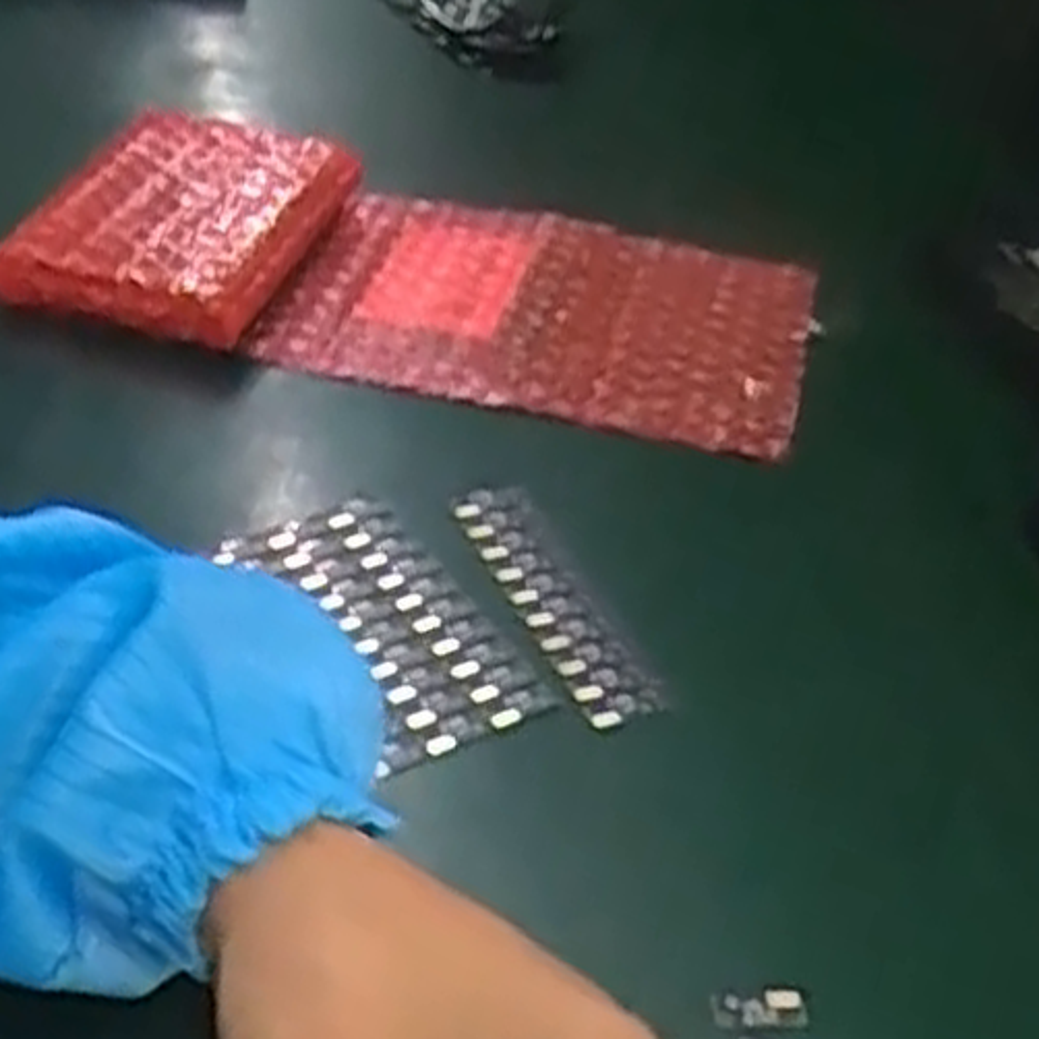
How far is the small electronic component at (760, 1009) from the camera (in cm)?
36.2
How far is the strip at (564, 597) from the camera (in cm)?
46.7
